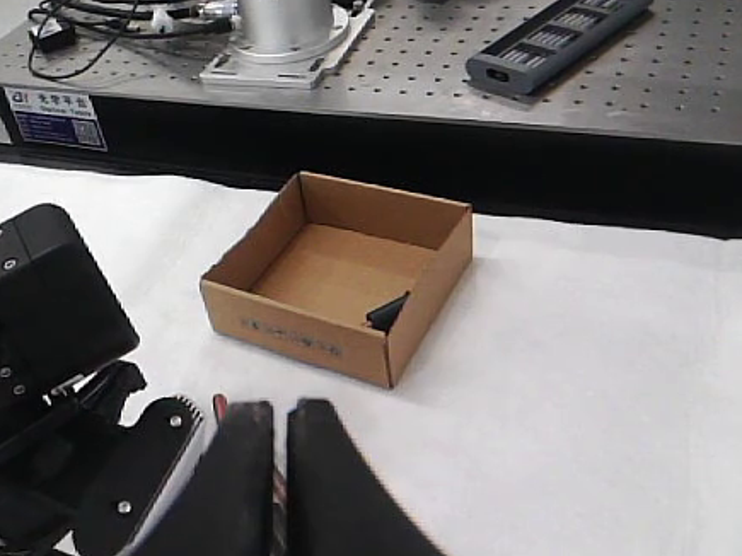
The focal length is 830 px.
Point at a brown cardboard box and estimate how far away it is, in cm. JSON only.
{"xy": [304, 316], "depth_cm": 54.5}
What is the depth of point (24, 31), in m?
1.01
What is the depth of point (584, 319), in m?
0.57
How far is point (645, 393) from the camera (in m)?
0.51
